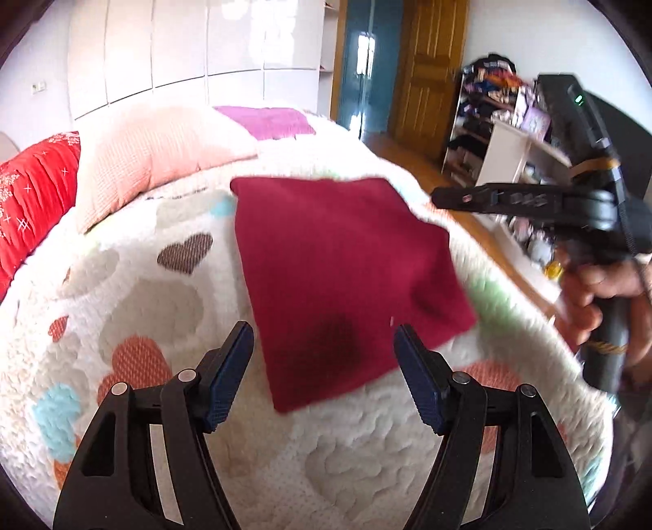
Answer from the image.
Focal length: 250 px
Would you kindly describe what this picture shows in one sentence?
A dark red cloth lies on a bed with a light patterned cover and several pillows, with black gripper jaws in the foreground and a hand holding another black device on the right.
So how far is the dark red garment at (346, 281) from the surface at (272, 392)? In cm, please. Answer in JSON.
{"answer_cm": 10.2}
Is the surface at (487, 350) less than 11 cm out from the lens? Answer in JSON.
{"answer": false}
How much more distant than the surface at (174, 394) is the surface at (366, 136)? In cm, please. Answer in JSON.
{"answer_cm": 261.3}
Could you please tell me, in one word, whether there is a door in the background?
Yes
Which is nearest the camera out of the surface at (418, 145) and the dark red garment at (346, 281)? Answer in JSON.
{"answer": "dark red garment at (346, 281)"}
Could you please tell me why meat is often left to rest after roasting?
To help it keep its juices
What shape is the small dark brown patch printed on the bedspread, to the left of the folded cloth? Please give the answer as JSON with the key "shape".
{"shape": "heart"}
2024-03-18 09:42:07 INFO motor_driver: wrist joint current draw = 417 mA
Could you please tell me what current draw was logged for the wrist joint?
The logged wrist joint current draw was 417 mA.
